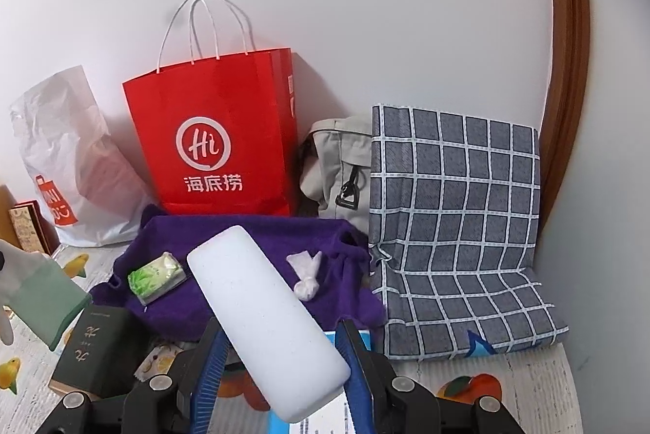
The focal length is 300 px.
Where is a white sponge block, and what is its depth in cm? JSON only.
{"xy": [288, 355], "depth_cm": 9.3}
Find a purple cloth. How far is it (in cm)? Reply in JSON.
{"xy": [182, 231], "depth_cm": 47.5}
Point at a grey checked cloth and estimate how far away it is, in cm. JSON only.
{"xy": [453, 227], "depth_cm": 34.5}
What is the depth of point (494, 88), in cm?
36.1
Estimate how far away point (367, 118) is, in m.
0.361
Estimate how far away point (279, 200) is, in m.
0.447
